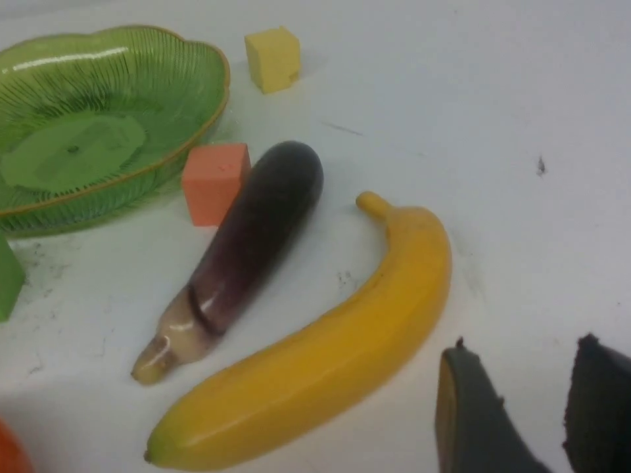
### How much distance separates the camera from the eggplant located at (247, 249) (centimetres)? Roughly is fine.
30 centimetres.

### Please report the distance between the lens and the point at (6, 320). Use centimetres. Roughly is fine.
32 centimetres.

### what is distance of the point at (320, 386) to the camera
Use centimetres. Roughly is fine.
24 centimetres.

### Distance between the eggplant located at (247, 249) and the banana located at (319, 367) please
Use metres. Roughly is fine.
0.08 metres.

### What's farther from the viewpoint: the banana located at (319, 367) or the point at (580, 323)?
The point at (580, 323).

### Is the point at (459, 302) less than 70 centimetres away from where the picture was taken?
Yes.

